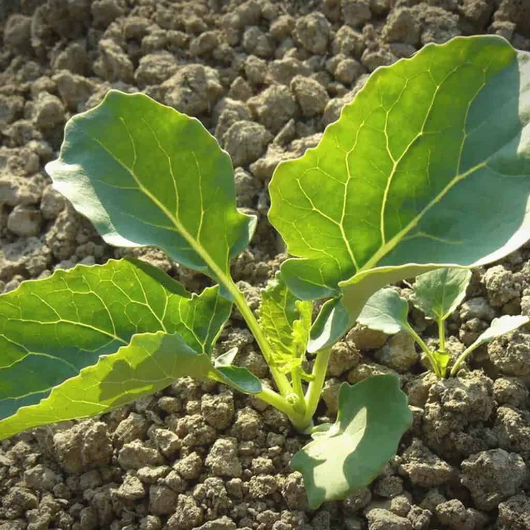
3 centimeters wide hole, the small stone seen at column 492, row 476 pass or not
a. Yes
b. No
a

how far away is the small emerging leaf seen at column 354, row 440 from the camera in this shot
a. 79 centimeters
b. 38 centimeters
b

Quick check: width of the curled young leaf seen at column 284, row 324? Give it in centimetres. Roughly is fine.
2 centimeters.

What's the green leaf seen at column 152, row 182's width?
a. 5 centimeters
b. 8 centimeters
a

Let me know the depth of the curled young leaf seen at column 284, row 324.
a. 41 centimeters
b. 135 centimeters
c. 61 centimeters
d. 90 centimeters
a

